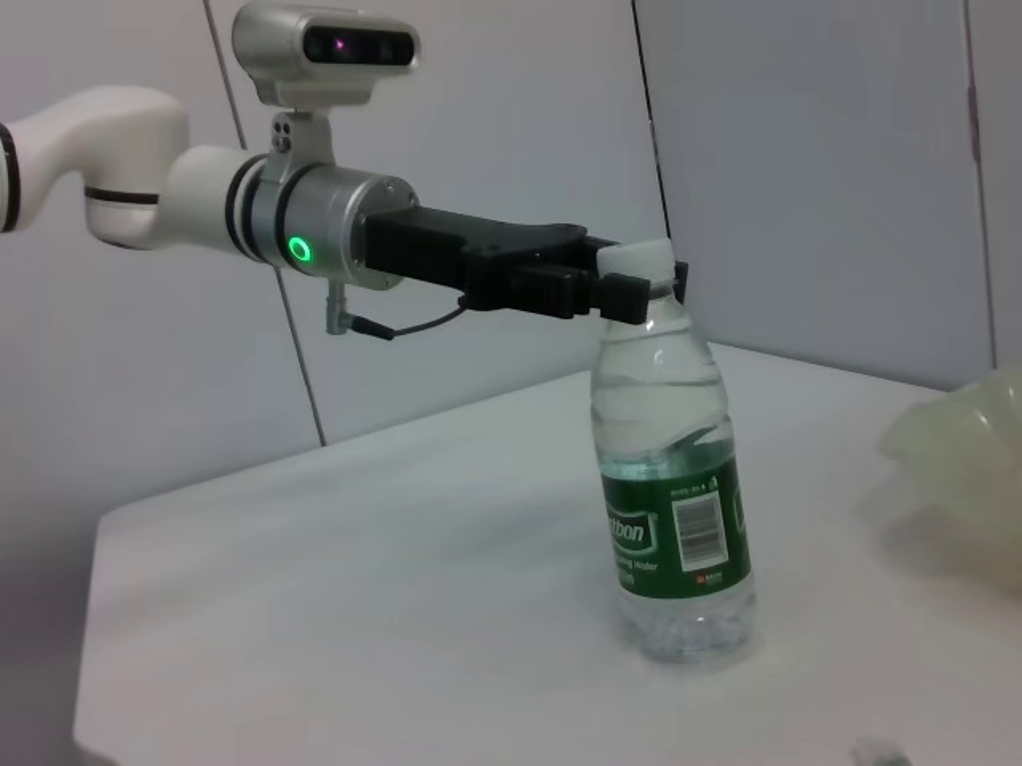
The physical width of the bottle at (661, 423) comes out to two inches.
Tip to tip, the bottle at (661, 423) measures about seven inches.
